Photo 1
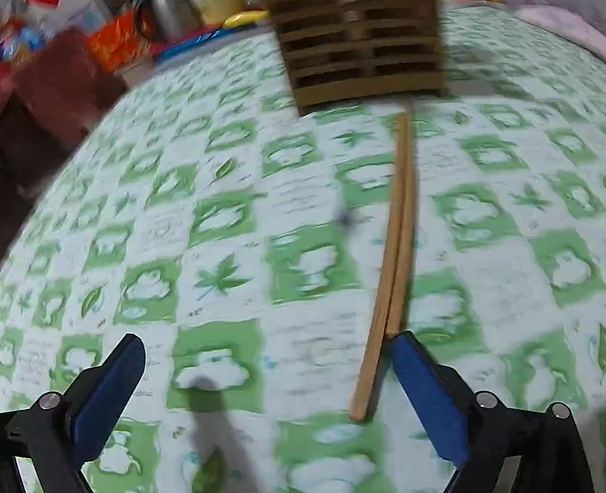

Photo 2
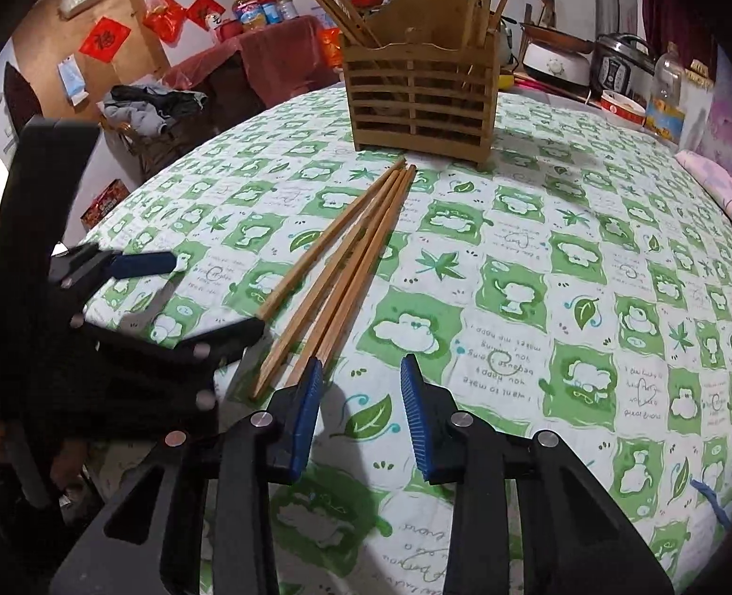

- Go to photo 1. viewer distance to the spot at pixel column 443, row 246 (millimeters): 141
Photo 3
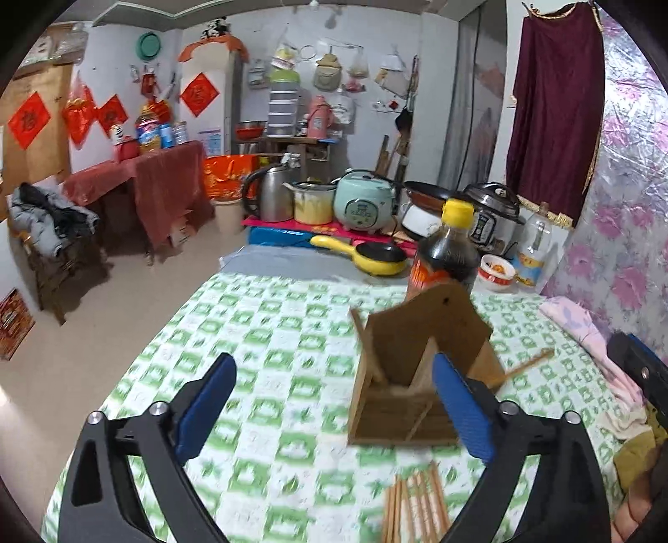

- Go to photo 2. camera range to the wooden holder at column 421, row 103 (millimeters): 217
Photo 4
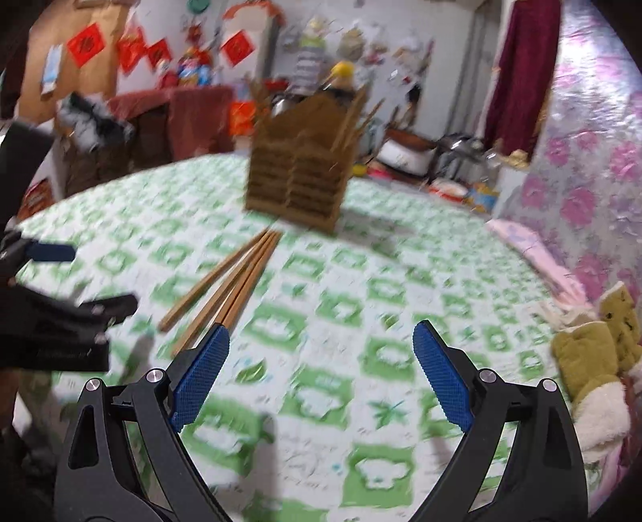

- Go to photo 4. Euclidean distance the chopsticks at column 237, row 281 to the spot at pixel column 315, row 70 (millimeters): 2310
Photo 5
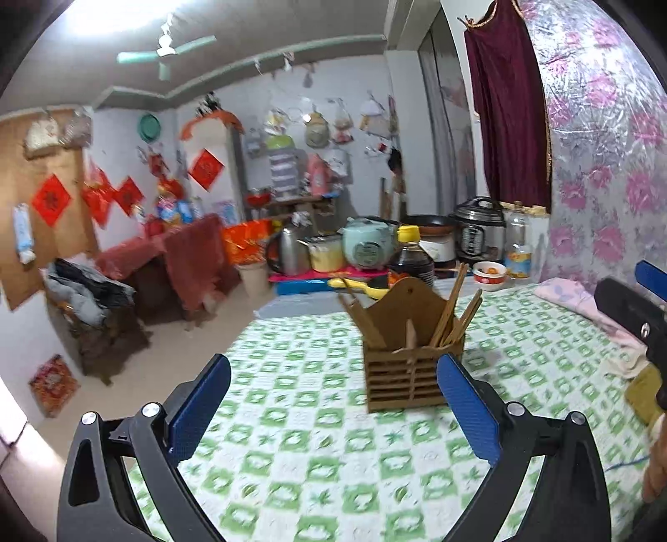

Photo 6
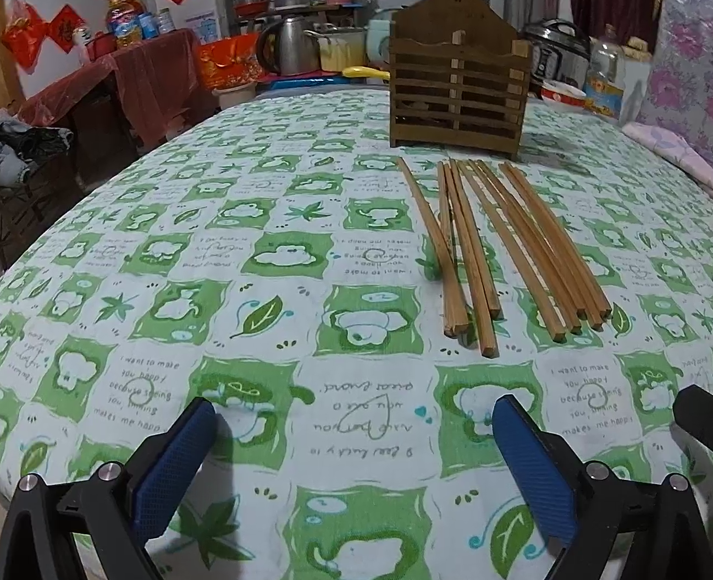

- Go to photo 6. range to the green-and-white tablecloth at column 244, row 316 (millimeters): 147
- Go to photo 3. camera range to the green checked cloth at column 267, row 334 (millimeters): 422
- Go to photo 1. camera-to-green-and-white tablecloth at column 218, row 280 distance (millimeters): 153
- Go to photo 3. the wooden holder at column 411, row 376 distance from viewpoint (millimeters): 276
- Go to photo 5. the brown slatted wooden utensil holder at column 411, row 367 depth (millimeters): 333
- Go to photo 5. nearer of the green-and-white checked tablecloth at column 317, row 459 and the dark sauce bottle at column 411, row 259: green-and-white checked tablecloth
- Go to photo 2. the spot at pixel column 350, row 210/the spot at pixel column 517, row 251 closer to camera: spot at pixel column 517, row 251
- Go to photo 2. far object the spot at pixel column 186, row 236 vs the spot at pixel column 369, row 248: spot at pixel column 186, row 236
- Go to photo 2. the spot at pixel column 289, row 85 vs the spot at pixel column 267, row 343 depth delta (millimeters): 1353
